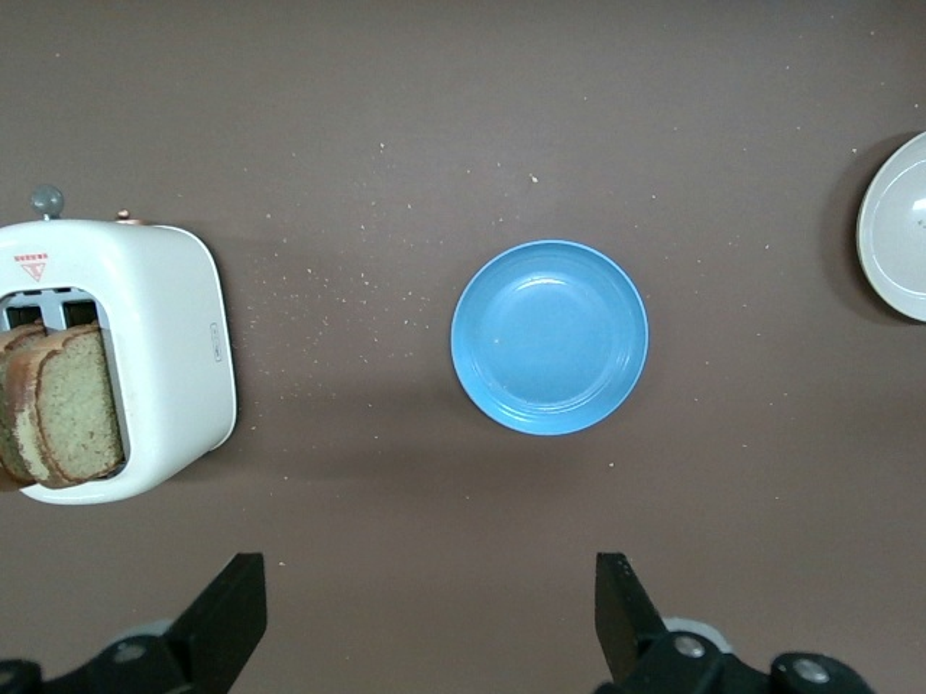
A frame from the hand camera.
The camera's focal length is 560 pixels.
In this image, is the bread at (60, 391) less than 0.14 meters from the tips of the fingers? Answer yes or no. No.
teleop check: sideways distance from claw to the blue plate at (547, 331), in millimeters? Around 91 millimeters right.
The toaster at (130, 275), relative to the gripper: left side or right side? Left for the toaster at (130, 275).
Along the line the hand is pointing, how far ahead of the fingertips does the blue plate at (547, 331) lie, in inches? I'd say 16.5 inches.
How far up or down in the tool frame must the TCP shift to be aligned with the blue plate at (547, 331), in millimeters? Shift 48 millimeters up.
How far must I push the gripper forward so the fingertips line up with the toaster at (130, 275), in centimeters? 26.5 centimeters from the fingertips.
